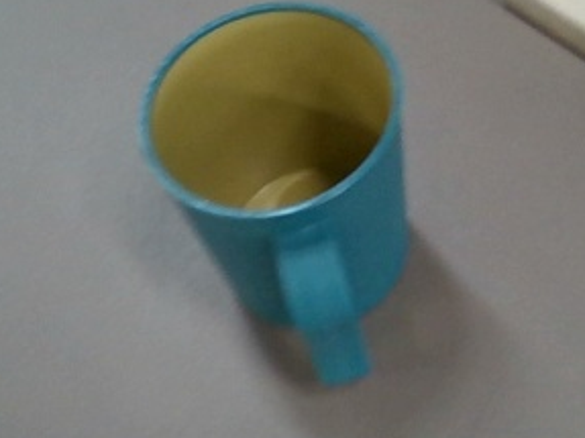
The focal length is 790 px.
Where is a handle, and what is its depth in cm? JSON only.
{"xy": [310, 269], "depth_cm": 22.6}
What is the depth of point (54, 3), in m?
0.424
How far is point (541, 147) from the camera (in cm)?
33.8
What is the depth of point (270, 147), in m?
0.320
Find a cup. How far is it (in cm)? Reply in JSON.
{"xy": [270, 117], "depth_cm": 30.6}
